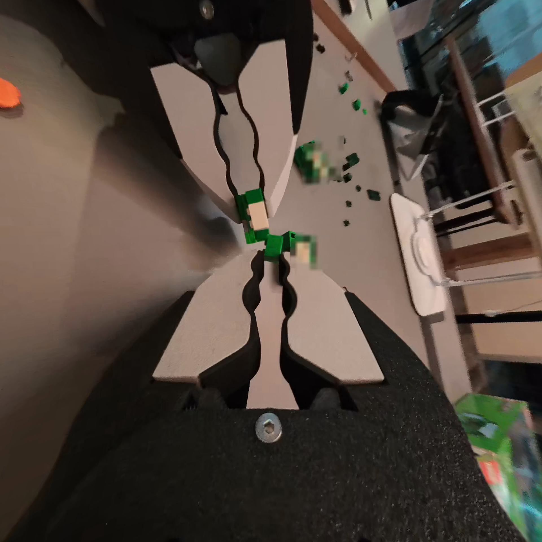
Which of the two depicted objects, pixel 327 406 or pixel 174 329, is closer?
pixel 327 406

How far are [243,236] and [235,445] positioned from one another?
16.2 cm

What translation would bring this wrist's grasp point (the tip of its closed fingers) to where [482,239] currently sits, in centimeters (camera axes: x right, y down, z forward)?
(268.5, -39.0, 274.6)

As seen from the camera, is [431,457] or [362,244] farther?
[362,244]

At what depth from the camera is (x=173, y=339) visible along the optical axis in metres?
0.073

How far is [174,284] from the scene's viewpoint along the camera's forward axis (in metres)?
0.151

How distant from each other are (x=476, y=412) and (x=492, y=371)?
3.835 m

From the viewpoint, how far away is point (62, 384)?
0.109 metres

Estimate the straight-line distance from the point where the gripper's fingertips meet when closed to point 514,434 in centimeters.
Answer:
43.6

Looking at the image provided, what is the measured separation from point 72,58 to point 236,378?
21.4cm

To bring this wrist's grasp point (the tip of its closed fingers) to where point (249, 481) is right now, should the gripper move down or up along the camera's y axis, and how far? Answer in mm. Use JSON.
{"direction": "down", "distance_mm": 49}

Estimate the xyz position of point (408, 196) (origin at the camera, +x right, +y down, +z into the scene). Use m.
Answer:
(0.287, -0.155, 0.477)

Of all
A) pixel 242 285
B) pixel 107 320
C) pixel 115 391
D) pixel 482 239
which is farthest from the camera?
pixel 482 239

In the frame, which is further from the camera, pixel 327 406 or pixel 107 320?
pixel 107 320

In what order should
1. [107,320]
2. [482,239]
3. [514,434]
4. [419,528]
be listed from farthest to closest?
[482,239]
[514,434]
[107,320]
[419,528]

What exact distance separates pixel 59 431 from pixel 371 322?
0.483ft

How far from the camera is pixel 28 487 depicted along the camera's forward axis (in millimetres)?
97

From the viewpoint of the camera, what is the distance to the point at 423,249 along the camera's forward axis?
43.2 centimetres

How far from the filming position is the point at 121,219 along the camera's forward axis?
0.140 metres

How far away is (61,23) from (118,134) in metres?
0.072

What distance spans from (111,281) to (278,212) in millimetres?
153

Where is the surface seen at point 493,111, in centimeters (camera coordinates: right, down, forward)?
(186.3, -134.0, 190.8)

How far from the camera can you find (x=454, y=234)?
3.120 meters

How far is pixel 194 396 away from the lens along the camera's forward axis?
6.1 centimetres

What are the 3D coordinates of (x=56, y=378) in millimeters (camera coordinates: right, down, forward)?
(-103, 51, 109)

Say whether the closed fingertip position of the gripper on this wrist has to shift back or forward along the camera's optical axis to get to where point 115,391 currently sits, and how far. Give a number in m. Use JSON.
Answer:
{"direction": "back", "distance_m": 0.084}

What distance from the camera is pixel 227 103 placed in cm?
21.5
